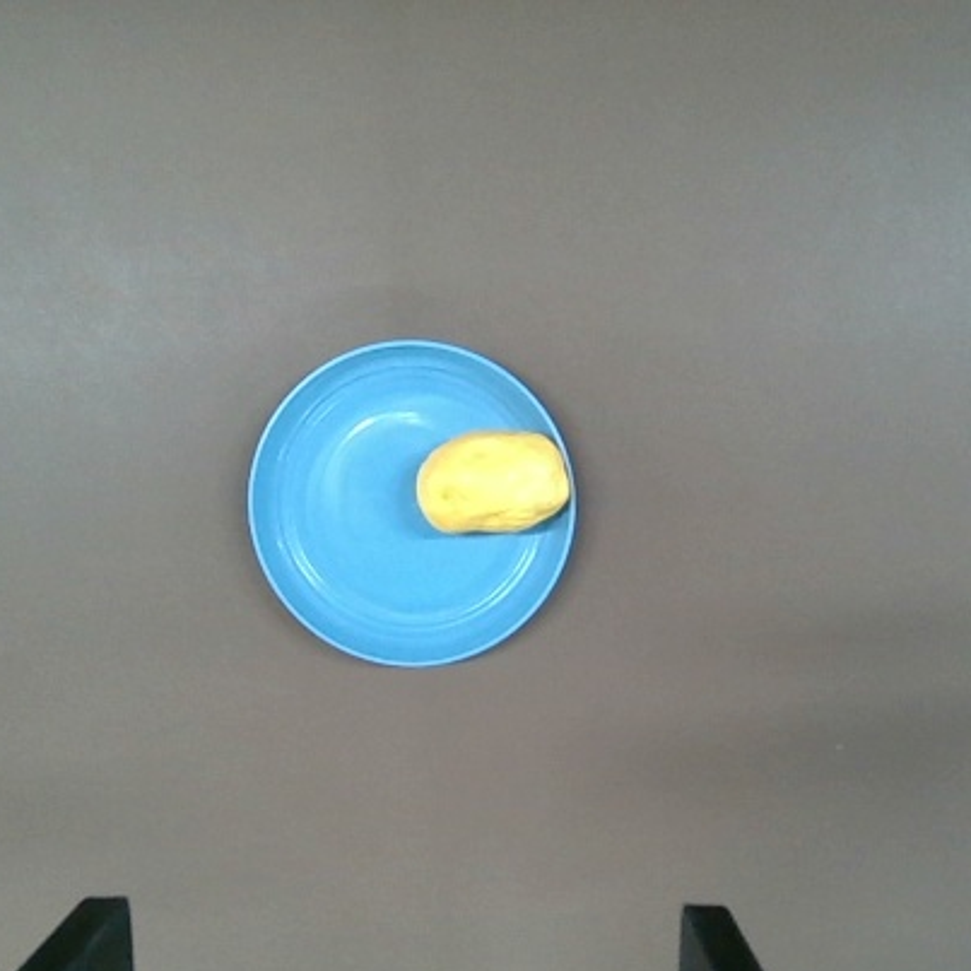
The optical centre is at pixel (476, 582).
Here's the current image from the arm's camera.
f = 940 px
### Measured from the gripper fingertips, where does the potato sit? Use inches and the camera axes x right, y down, z forward, and give x, y, z.
(0.8, -4.6, 15.0)

